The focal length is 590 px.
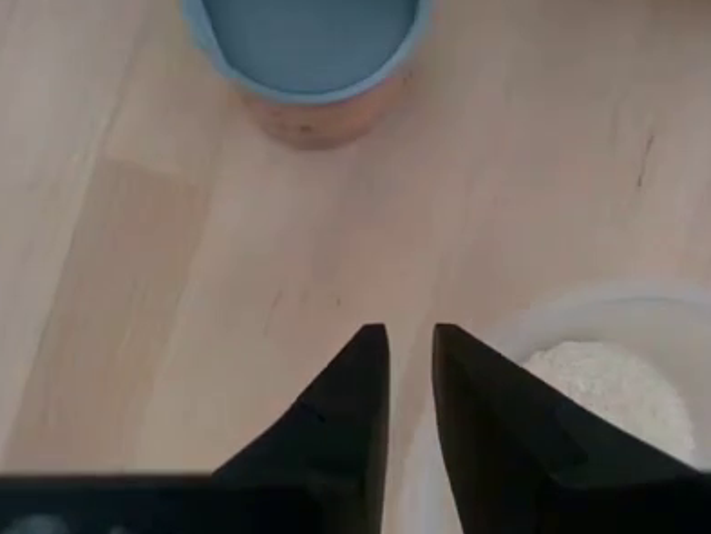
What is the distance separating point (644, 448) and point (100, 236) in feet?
0.696

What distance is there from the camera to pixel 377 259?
0.765 feet

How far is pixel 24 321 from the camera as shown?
22.7 cm

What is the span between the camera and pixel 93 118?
22.4cm

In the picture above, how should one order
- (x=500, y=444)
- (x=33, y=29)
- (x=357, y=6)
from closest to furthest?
1. (x=500, y=444)
2. (x=357, y=6)
3. (x=33, y=29)

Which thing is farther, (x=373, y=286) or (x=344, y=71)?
(x=373, y=286)

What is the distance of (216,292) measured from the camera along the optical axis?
23.0 cm

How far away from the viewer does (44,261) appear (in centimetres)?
22.6

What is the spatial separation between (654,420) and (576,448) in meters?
0.198

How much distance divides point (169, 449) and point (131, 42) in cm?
16.0

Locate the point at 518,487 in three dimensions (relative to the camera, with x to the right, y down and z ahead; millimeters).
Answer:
(18, 24, 64)

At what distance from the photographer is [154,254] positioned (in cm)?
22.8

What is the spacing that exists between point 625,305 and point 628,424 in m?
0.052

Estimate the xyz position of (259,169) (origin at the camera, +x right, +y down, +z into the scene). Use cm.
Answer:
(-3.8, -3.8, 22.8)

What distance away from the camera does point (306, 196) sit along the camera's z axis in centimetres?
23.0

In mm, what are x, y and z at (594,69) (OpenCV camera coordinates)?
(96, -80, 233)

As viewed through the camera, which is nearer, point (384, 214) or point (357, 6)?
point (357, 6)

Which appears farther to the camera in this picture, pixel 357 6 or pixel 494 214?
pixel 494 214

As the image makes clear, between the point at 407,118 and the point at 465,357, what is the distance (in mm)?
159

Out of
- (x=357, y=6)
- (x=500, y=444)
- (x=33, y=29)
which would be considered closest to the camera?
(x=500, y=444)

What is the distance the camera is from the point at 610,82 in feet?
0.767

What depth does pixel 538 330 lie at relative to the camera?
22.0 cm

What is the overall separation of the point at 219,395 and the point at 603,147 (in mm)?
184
